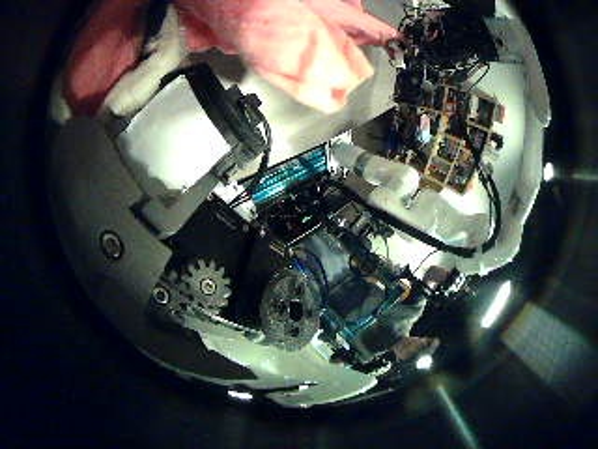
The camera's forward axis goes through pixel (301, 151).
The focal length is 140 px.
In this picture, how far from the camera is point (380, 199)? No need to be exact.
13 inches

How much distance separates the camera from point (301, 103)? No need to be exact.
12 inches

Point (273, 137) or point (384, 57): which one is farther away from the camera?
Point (384, 57)

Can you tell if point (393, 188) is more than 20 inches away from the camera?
No

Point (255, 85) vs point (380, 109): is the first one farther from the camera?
No

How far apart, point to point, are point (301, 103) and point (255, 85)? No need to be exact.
4 inches

